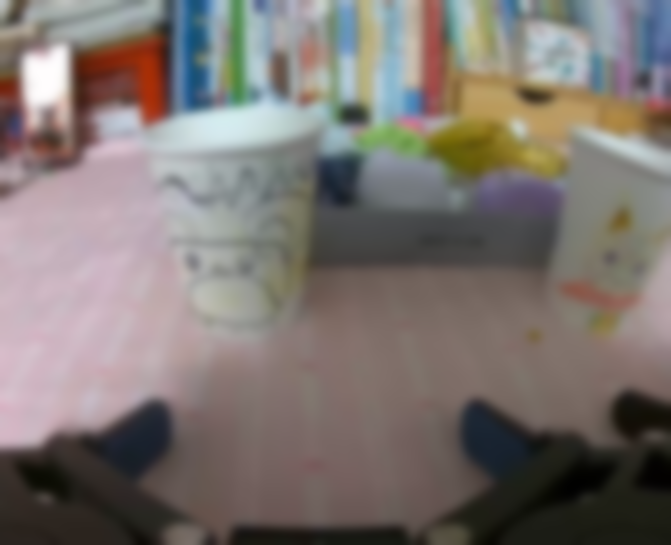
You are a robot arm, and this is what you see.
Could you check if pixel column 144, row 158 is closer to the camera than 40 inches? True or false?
true
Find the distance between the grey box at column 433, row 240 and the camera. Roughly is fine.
9 inches
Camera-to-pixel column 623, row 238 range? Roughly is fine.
7 inches
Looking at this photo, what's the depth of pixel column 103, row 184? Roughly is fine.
15 inches
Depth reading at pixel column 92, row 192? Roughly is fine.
14 inches
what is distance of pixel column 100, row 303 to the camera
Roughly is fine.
8 inches
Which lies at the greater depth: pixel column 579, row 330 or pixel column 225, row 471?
pixel column 579, row 330
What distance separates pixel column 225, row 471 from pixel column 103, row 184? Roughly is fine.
13 inches
